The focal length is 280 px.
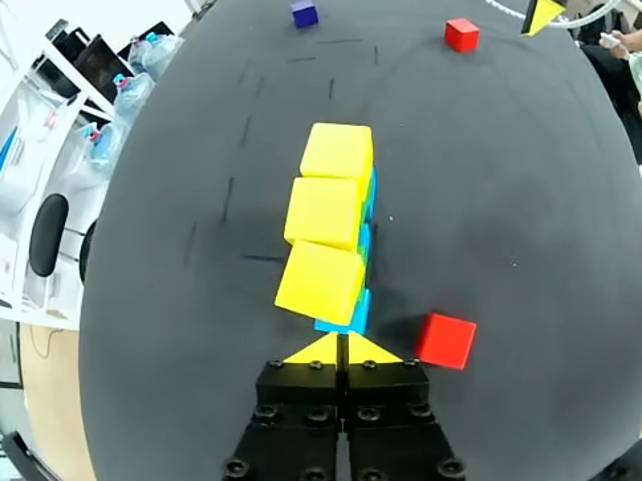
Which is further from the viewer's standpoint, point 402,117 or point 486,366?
point 402,117

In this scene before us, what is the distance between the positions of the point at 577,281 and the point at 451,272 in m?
0.121

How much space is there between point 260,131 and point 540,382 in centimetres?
33.5

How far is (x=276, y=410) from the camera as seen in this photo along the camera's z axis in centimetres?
6.7

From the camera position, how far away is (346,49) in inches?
10.66

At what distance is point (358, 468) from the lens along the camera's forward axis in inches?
1.79

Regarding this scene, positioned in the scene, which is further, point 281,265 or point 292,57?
point 292,57

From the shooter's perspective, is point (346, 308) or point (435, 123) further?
point (435, 123)

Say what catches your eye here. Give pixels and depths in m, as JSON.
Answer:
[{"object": "purple cube", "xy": [303, 13], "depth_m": 0.282}]

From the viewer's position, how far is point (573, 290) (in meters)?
0.156

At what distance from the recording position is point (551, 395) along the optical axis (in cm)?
13.8

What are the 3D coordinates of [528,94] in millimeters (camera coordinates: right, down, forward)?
(223, -158, 210)

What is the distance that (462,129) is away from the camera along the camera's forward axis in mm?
214

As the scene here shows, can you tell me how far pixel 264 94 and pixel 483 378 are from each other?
33.6 cm

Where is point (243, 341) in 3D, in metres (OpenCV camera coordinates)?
(-0.062, 0.079, 0.204)

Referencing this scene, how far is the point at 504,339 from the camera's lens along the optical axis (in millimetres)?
163

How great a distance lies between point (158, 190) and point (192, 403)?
8.59 inches

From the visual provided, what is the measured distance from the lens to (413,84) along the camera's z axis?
0.781 feet
